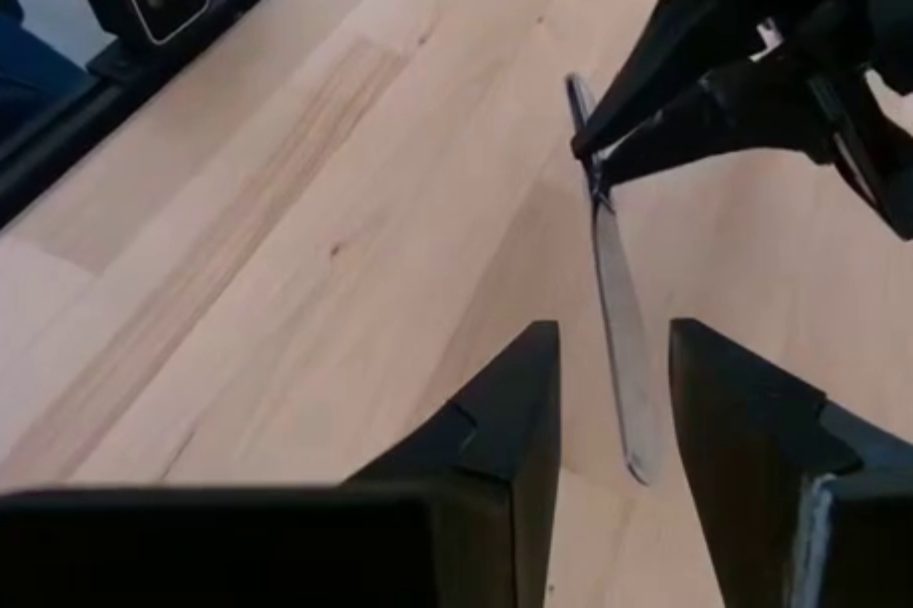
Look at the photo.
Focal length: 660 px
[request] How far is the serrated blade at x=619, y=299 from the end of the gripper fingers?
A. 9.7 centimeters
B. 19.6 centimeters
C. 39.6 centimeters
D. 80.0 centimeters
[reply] B. 19.6 centimeters
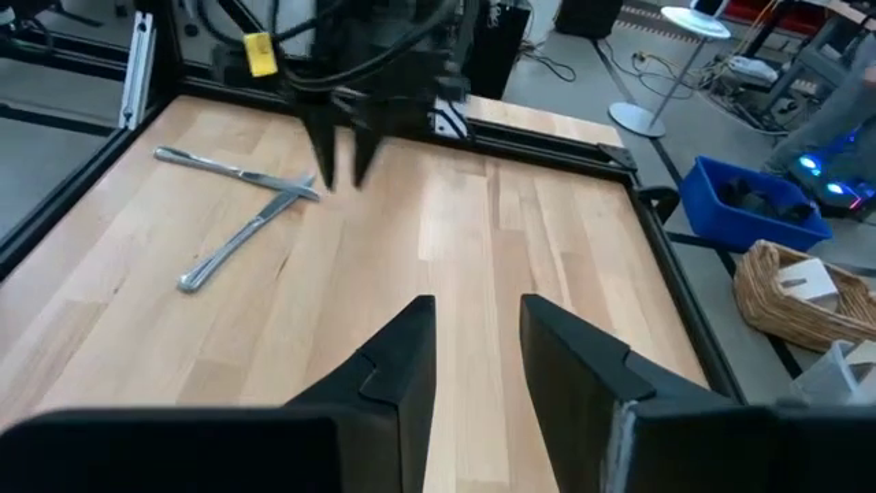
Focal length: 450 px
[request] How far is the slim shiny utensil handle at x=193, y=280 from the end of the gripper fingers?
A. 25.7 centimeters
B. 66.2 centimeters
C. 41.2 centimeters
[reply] C. 41.2 centimeters
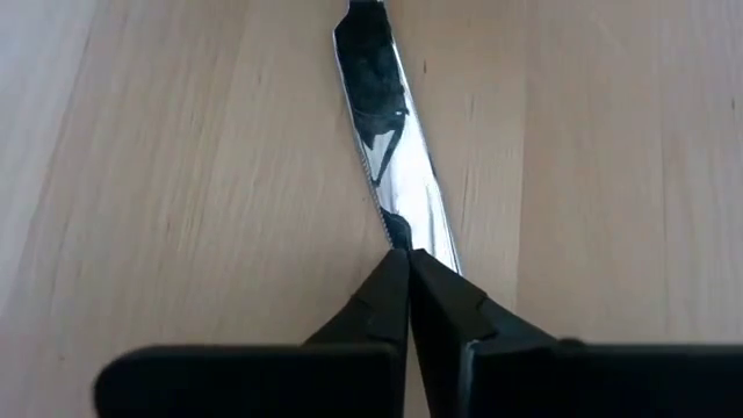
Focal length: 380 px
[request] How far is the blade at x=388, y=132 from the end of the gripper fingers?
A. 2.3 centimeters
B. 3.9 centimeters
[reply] B. 3.9 centimeters
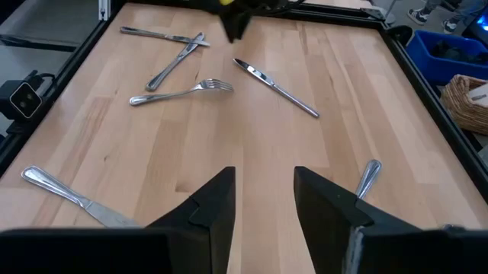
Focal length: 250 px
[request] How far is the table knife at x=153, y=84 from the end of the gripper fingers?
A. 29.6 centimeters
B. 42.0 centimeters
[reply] B. 42.0 centimeters
